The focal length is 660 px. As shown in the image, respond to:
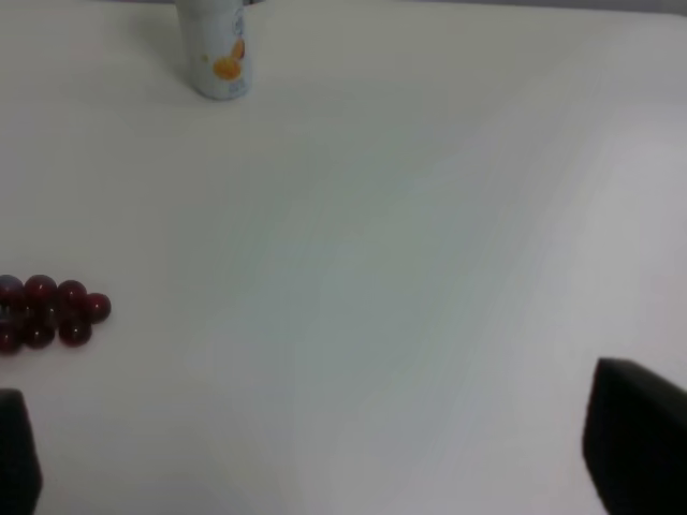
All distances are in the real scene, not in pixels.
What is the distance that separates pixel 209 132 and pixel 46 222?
5.38 inches

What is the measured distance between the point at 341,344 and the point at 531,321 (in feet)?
0.399

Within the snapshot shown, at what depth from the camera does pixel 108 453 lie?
14.49 inches

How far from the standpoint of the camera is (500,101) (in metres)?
0.537

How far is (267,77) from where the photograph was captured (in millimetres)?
552

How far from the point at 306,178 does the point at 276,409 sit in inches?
7.17

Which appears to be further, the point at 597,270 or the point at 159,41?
the point at 159,41

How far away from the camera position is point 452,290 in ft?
1.417

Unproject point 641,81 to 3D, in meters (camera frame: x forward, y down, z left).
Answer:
(0.551, -0.158, -0.241)

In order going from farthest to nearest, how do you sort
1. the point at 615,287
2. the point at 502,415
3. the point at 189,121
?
the point at 189,121
the point at 615,287
the point at 502,415

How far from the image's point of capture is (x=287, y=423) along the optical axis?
1.242 feet

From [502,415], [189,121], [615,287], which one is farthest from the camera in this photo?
[189,121]

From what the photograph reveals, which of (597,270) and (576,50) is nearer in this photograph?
(597,270)

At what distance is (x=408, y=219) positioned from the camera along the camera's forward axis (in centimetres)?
46.6

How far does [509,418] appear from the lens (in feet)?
1.251

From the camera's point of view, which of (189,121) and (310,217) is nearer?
(310,217)

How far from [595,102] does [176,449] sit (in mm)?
412

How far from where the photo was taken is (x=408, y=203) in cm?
47.4

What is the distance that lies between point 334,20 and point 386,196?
212 millimetres

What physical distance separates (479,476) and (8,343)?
0.279 metres

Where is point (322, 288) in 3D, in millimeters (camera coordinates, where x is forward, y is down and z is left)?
(433, 11, 18)

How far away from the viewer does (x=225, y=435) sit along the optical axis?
0.374 meters

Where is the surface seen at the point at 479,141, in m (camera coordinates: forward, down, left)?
(0.511, -0.101, -0.100)
